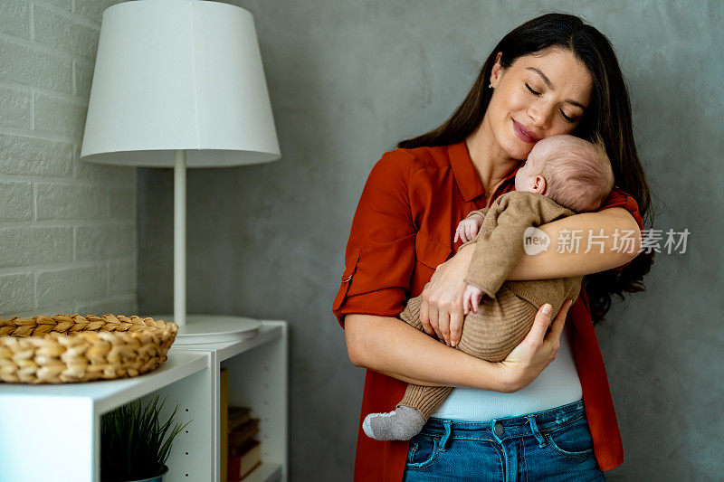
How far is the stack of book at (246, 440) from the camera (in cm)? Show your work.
Opposite edges: (242, 406), (240, 481)
Real size ≈ 21.7 cm
Size in the image = sqrt((242 - 240)^2 + (481 - 406)^2) = 75 px
Focal length ≈ 640 px
Depth = focal length * real size / size in the image = 640 * 21.7 / 75 = 185.2 cm
